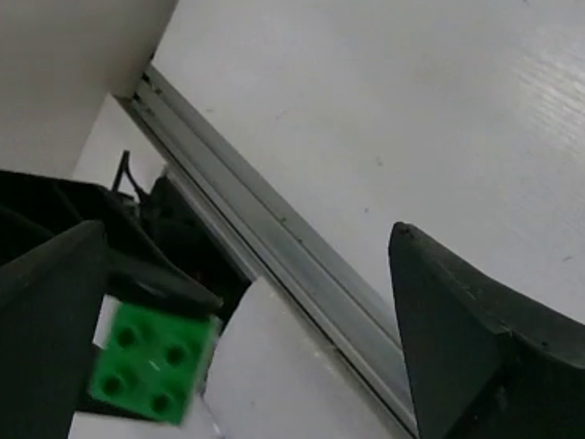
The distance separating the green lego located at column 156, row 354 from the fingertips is 0.070m.
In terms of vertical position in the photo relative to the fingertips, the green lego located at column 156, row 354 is further down.
